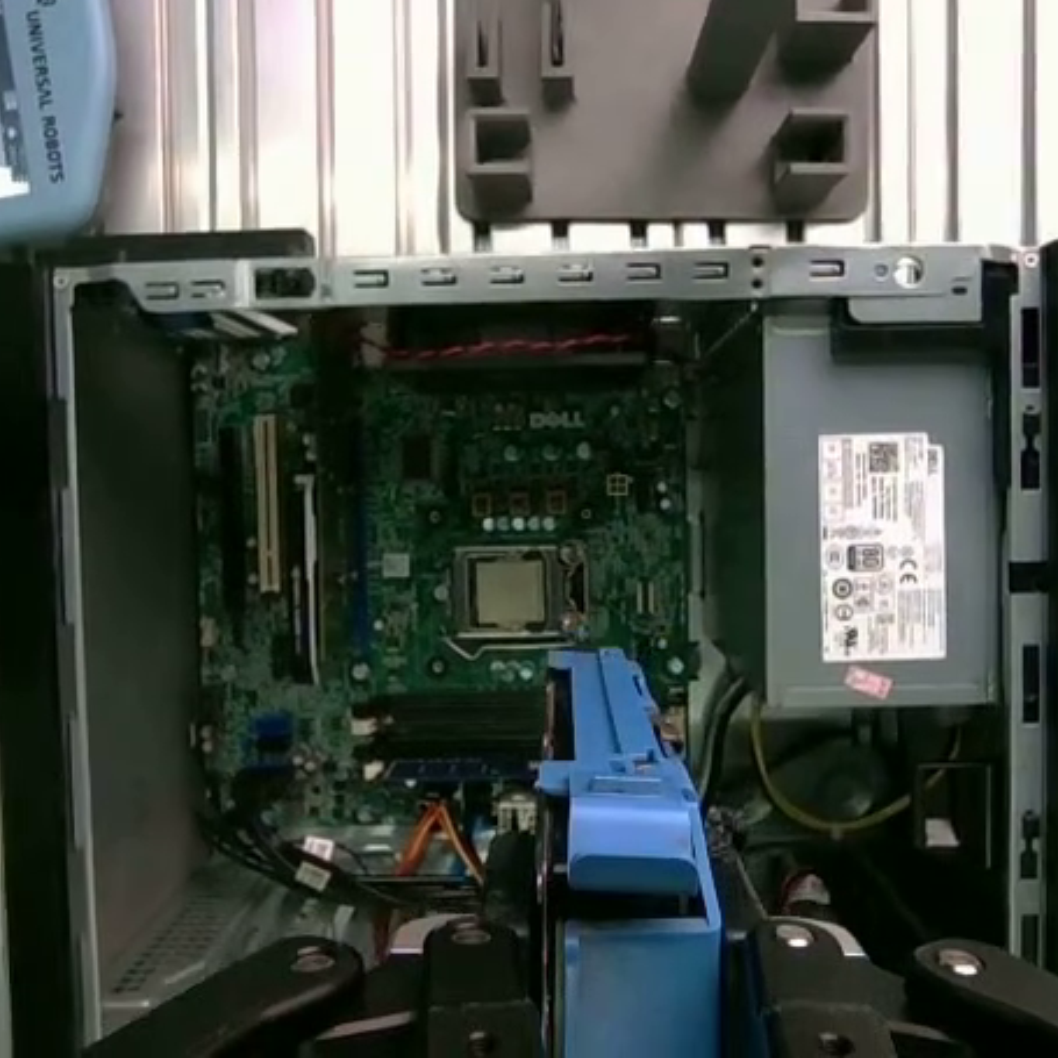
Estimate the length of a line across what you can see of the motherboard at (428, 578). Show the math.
True size ~ 24.1 cm
Edge pixels: (200, 584), (686, 573)
Size in the image = sqrt((686 - 200)**2 + (584 - 573)**2) = 486 px
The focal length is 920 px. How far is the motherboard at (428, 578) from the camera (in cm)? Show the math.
Depth = focal length * true size / size in the image = 920 * 24.1 / 486 = 45.6 cm
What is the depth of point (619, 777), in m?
0.145
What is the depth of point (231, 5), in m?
0.462
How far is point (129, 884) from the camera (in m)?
0.368
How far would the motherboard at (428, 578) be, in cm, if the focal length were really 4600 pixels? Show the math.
Depth = focal length * true size / size in the image = 4600 * 24.1 / 486 = 228.1 cm
